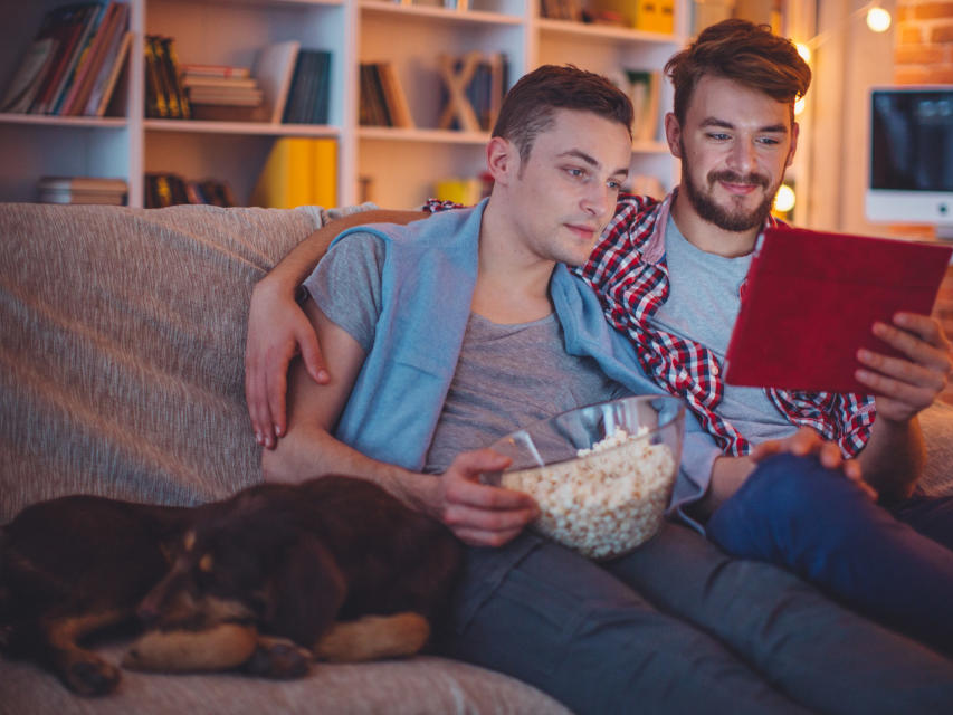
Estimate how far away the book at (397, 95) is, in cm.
366.7
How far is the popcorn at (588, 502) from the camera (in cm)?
126.9
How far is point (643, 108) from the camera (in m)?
4.22
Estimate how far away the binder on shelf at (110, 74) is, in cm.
307.2
